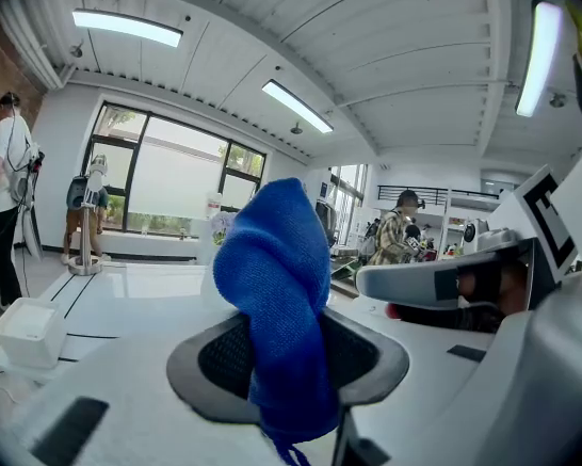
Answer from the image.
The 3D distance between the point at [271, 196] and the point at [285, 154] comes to 4.2 m.
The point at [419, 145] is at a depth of 2.3 m.
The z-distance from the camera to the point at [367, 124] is 2.2 m.
